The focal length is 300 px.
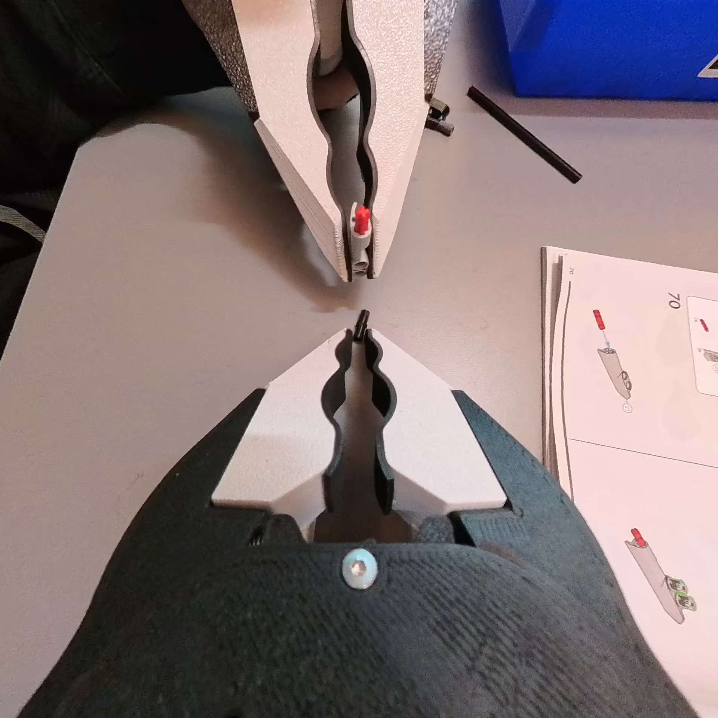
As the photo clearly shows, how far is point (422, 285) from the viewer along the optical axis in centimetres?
16.6

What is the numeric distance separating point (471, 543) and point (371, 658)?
0.026m

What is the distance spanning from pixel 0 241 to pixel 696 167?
0.515 m

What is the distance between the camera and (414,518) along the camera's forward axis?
7.2 centimetres

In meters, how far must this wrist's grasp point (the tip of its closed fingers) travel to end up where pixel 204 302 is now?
0.083

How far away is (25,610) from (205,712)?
6.03 inches

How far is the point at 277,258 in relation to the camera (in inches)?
6.59

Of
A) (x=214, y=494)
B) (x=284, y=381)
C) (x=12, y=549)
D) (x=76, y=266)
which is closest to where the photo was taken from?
(x=214, y=494)

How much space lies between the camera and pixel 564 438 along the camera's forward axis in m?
0.140

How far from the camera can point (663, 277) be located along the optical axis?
0.552 ft

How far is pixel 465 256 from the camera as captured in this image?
0.171m

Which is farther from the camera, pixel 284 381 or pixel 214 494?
pixel 284 381

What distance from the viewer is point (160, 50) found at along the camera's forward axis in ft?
0.527

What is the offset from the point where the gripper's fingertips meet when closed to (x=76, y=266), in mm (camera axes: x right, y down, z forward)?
(-152, -35, 10)

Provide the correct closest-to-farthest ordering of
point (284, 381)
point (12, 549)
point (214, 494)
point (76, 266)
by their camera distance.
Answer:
point (214, 494), point (284, 381), point (12, 549), point (76, 266)

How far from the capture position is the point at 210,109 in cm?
19.5

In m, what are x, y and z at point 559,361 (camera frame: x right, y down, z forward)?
(0.102, 0.001, 0.153)

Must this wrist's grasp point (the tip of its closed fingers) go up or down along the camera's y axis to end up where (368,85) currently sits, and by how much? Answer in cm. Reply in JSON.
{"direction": "up", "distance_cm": 8.3}

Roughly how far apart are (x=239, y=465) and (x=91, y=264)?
6.56 inches

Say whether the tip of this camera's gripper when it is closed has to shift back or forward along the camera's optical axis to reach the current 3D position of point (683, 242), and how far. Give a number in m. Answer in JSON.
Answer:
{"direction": "forward", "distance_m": 0.024}

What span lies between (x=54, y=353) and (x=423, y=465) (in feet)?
0.608

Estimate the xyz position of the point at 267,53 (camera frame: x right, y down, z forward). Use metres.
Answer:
(-0.030, -0.101, 0.099)

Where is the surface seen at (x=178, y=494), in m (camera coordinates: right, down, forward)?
(-0.039, 0.029, 0.064)

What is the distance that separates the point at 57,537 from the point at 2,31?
23.6 centimetres

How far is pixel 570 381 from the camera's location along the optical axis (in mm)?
150

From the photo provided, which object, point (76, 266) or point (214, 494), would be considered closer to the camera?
point (214, 494)
